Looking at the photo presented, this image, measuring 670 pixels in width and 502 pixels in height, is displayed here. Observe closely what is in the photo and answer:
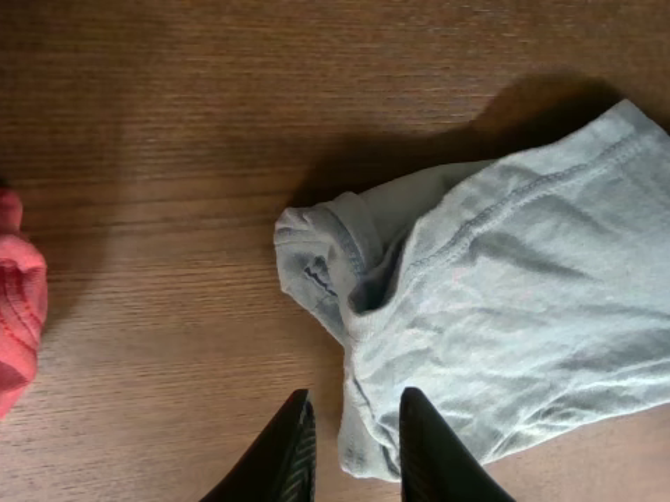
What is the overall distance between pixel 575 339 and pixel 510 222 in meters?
0.076

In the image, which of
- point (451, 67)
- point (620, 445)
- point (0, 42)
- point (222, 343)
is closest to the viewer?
point (0, 42)

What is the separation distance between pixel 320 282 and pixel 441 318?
51 millimetres

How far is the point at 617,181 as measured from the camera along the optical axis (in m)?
0.173

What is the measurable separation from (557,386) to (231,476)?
196 mm

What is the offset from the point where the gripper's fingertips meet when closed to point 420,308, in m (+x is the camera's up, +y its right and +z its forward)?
(0.011, 0.029, 0.080)

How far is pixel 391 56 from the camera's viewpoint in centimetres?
15.5

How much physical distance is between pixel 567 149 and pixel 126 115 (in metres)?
0.157

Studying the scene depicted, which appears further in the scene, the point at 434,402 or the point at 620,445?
the point at 620,445

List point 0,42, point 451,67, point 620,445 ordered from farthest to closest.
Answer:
1. point 620,445
2. point 451,67
3. point 0,42

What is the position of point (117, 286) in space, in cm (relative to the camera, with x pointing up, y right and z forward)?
(-1.3, -8.1, 17.5)

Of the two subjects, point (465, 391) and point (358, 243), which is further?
point (465, 391)

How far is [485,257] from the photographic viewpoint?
0.171 m

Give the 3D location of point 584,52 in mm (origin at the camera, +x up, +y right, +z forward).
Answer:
(76, 95, 166)

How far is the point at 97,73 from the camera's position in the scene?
14.3 centimetres

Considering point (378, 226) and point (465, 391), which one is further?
point (465, 391)

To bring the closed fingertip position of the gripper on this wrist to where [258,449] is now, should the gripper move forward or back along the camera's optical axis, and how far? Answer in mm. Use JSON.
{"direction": "back", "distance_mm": 26}

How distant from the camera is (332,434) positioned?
23.0cm

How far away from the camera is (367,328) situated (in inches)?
6.28

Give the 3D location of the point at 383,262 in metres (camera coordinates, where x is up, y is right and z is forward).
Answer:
(-0.004, 0.017, 0.157)

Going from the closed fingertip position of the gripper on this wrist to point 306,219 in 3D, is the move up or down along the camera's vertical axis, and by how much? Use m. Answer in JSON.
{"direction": "up", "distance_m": 0.045}

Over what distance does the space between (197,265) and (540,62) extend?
0.495ft

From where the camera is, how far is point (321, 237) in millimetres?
157

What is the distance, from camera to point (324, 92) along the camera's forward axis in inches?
6.17

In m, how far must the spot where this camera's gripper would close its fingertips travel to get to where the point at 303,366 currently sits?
0.115

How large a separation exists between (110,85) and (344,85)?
74 mm

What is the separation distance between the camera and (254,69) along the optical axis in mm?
150
